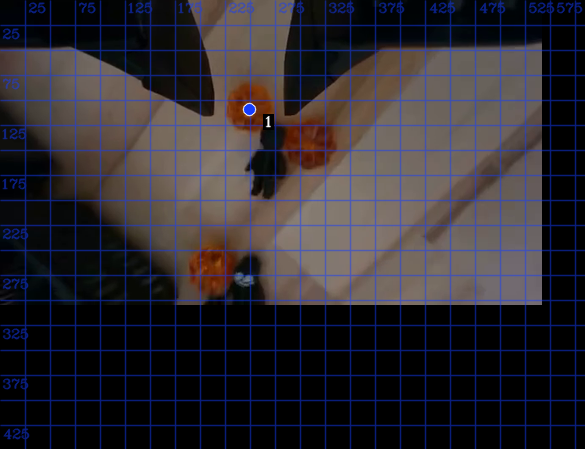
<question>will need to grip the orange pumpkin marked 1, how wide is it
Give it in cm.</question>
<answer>2.3 centimetres</answer>
